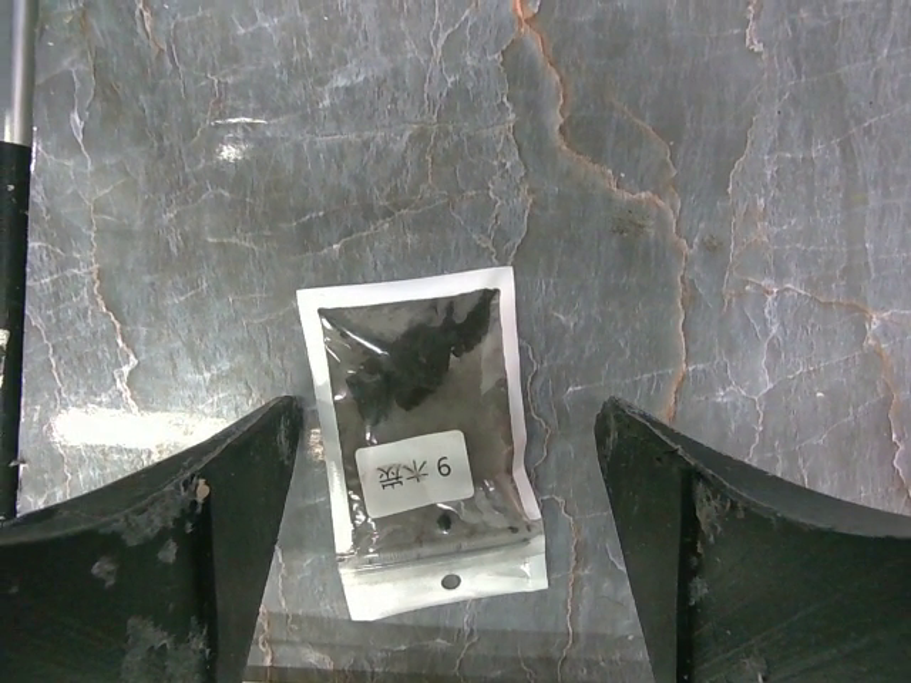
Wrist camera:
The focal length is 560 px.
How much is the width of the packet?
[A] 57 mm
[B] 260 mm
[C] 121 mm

[A]

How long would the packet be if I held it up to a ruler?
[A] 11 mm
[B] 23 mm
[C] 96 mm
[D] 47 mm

[C]

